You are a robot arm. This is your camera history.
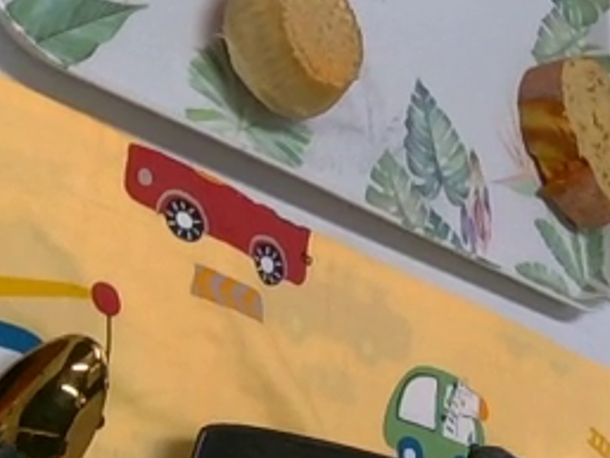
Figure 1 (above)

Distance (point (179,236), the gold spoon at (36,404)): 11.3 centimeters
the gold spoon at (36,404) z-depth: 29.4 centimeters
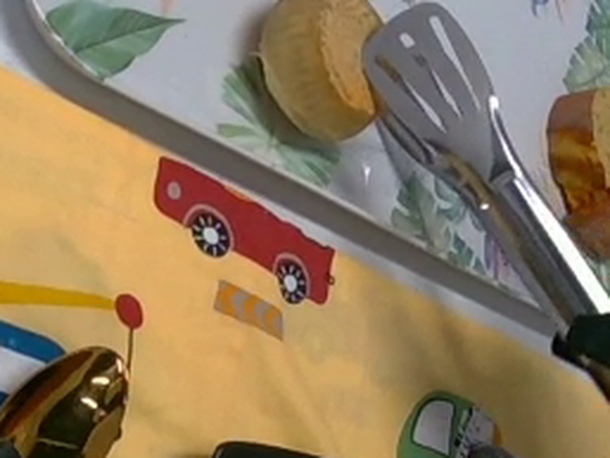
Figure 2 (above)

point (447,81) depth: 41.0 centimeters
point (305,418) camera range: 40.6 centimeters
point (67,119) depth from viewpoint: 35.5 centimeters
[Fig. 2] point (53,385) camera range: 29.7 centimeters
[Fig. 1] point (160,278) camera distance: 37.4 centimeters
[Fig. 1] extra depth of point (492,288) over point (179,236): 15.2 centimeters
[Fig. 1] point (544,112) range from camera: 58.7 centimeters
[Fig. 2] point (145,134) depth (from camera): 37.9 centimeters
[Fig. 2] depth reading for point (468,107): 40.9 centimeters
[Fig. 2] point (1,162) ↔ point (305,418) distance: 16.9 centimeters
